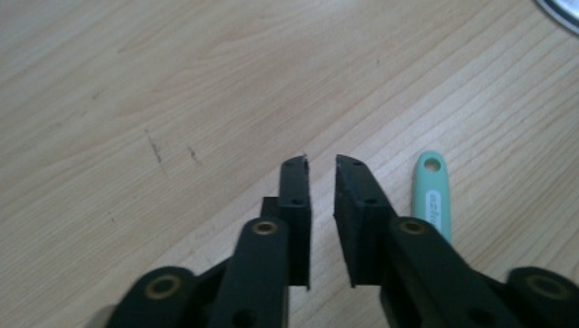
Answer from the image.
In this image, the depth of the point at <63, 204> is roughly 19 cm.
Taking depth into account, the point at <63, 204> and the point at <64, 82> are 10 cm apart.
In camera coordinates, the point at <358, 49> has a depth of 19 cm.
